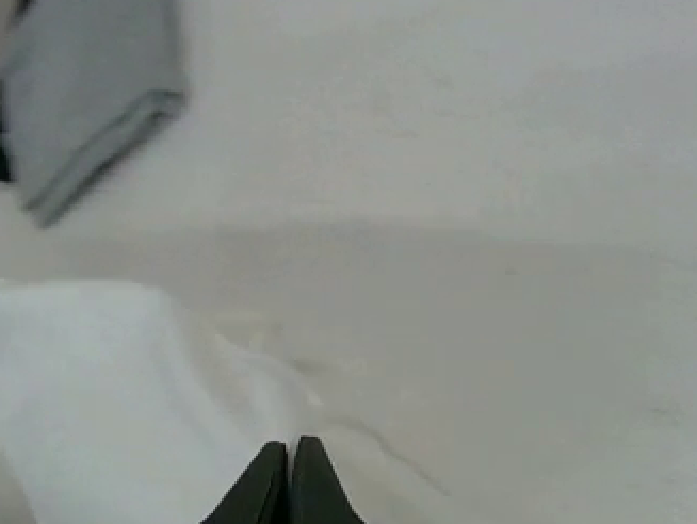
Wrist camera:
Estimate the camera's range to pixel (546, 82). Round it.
45 cm
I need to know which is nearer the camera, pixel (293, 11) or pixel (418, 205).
pixel (418, 205)
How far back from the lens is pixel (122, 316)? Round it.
31 cm
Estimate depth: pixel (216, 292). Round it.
54 cm
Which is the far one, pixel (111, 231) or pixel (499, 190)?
pixel (111, 231)
